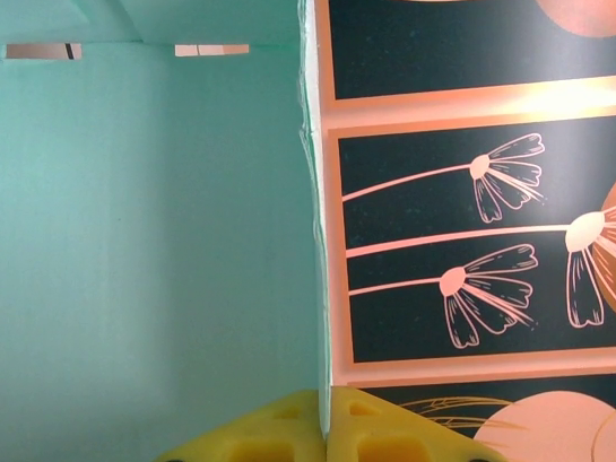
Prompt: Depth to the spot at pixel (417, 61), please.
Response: 497 mm

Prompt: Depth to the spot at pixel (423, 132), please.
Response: 520 mm

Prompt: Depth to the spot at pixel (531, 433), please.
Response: 641 mm

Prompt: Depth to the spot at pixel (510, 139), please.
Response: 518 mm

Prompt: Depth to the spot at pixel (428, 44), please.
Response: 492 mm

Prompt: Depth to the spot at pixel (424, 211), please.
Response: 548 mm

